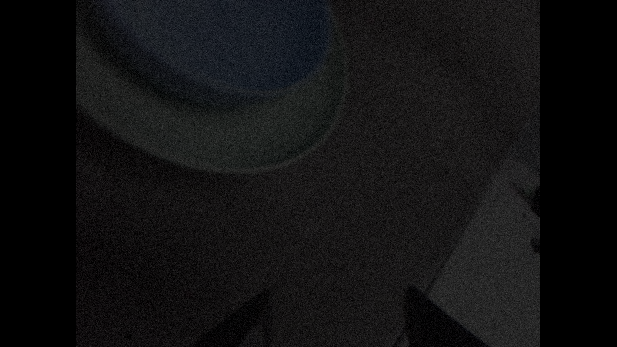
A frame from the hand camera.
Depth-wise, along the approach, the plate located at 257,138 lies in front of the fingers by nine inches.
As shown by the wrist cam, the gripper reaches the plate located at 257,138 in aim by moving up.
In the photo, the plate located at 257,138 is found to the left of the gripper.
